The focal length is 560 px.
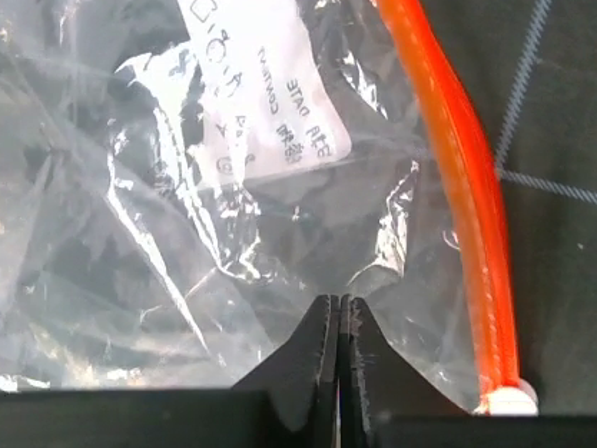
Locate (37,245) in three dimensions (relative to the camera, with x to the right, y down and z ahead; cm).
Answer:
(-13.2, 1.1, 29.6)

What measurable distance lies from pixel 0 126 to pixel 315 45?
18.6 centimetres

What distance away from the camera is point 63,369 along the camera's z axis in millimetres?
294

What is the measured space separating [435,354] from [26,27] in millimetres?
242

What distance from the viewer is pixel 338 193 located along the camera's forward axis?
20.3 centimetres

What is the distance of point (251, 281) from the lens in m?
0.227

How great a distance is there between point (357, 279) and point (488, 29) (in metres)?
0.095

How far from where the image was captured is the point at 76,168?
0.273 meters

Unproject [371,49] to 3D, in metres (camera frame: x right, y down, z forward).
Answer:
(0.025, -0.060, 0.192)

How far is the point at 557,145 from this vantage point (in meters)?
0.163

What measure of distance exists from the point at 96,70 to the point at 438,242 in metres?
0.171

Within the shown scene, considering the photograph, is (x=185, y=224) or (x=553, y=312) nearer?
(x=553, y=312)

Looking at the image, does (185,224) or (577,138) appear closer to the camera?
(577,138)

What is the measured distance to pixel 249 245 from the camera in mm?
225

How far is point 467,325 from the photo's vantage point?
184 millimetres

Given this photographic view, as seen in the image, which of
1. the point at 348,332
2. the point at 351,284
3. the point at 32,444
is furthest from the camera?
the point at 351,284

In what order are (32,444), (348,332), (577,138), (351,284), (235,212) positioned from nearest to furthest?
1. (32,444)
2. (348,332)
3. (577,138)
4. (351,284)
5. (235,212)

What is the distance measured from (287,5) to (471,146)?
0.087 m

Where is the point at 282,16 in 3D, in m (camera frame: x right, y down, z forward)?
(-0.005, -0.075, 0.206)

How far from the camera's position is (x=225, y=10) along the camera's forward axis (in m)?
0.218

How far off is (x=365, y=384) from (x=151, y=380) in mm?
203

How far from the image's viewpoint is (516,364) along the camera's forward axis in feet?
0.561

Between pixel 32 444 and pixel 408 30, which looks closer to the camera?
pixel 32 444
